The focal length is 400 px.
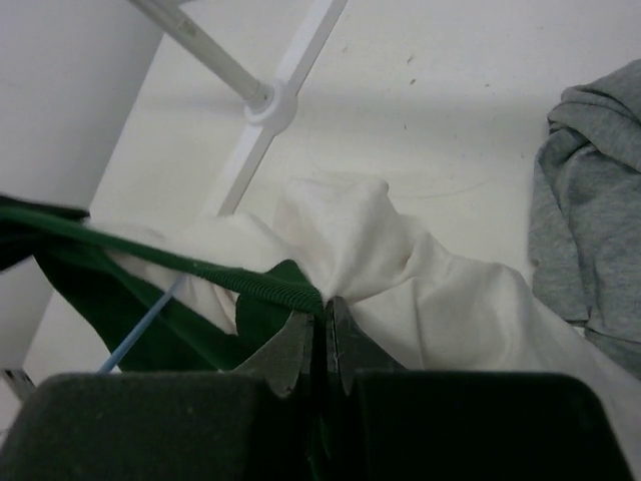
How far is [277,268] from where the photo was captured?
189mm

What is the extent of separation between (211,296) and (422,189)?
0.195 m

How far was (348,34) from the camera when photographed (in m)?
0.434

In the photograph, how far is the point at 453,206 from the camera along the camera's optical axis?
0.303 meters

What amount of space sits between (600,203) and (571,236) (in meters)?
0.024

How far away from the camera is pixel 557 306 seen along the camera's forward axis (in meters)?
0.231

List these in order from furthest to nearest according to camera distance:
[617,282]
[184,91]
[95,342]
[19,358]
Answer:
[19,358]
[184,91]
[95,342]
[617,282]

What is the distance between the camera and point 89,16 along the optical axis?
72.8 cm

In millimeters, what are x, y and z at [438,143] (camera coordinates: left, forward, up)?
(-94, 328, 83)

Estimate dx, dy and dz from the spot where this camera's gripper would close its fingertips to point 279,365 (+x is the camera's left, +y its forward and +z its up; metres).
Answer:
(0.008, -0.066, -0.002)

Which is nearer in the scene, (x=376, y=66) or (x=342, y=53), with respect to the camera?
(x=376, y=66)

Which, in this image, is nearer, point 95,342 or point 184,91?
point 95,342

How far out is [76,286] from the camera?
0.965 ft

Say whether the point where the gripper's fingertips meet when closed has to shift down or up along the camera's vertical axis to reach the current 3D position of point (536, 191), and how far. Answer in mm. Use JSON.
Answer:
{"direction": "up", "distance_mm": 56}

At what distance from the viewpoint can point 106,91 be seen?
77.2 centimetres

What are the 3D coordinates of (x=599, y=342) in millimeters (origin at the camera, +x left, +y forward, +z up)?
(-153, 218, -55)

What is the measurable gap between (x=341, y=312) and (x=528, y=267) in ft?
0.619

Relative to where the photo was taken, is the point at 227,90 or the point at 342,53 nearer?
the point at 342,53

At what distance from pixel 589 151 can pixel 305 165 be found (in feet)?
0.827

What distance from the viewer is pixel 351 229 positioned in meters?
0.170

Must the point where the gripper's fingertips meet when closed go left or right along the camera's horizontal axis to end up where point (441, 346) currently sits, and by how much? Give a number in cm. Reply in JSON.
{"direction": "right", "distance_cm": 5.0}

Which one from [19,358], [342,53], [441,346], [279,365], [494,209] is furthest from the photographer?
[19,358]

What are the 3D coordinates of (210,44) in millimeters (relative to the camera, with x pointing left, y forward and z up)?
(107, 364, 185)

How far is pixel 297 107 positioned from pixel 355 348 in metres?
0.397

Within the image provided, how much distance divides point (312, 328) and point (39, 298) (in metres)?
0.848

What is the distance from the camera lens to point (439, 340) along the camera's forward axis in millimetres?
164

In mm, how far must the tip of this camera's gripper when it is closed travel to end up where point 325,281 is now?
17
